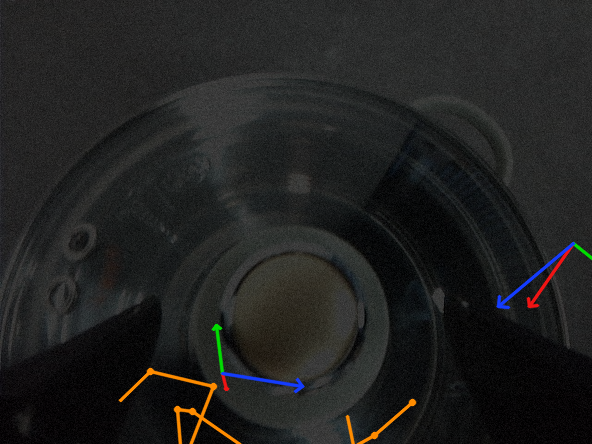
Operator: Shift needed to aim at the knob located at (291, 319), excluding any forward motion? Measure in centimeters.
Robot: 0.3 cm left and 0.4 cm down.
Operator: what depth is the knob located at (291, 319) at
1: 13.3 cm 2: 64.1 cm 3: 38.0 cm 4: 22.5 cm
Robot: 1
